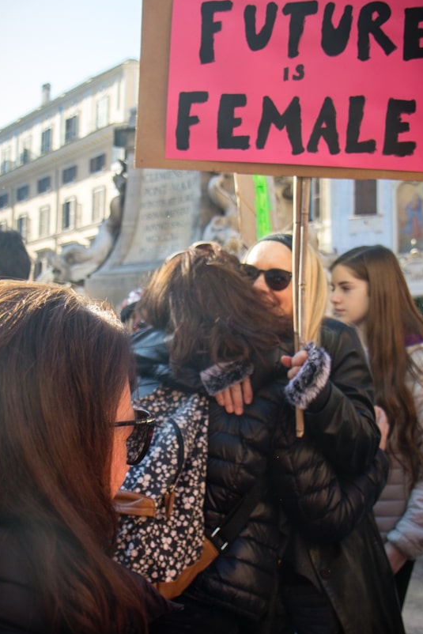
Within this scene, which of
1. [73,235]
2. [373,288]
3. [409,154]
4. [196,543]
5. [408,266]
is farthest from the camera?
[73,235]

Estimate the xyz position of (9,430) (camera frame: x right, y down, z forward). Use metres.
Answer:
(-0.25, 0.14, 0.82)

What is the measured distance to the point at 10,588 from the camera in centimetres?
76

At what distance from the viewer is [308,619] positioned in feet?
5.97

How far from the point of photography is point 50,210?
149 feet

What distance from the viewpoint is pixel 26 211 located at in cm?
4807

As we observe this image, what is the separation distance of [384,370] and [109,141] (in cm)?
4049

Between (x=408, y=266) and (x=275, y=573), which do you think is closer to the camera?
(x=275, y=573)

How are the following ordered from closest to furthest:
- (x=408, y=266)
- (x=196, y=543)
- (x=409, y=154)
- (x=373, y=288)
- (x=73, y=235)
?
1. (x=196, y=543)
2. (x=409, y=154)
3. (x=373, y=288)
4. (x=408, y=266)
5. (x=73, y=235)

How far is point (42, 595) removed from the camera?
0.78m

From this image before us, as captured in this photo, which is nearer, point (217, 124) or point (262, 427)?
point (262, 427)

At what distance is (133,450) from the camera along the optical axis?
3.88ft

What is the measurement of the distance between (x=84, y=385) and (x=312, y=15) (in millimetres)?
1544

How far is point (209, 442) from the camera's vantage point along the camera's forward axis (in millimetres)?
1666

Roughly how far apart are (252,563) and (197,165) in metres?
1.13

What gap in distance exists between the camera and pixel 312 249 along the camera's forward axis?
7.18ft

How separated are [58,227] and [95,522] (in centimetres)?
4519

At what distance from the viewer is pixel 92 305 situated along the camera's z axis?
3.35 ft

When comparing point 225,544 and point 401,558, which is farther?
point 401,558

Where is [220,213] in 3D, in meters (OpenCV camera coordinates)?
(0.08, -0.91, 5.79)

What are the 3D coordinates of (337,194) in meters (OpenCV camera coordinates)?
(5.22, -5.11, 27.50)

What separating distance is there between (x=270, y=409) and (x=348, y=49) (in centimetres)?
110

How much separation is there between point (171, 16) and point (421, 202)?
87.4ft
